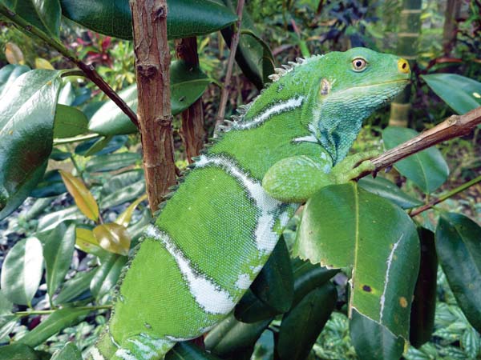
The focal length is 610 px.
- Tell me the distance from the camera to the green leaf located at (365, 250). (in millimeters)
- Approximately 264 mm
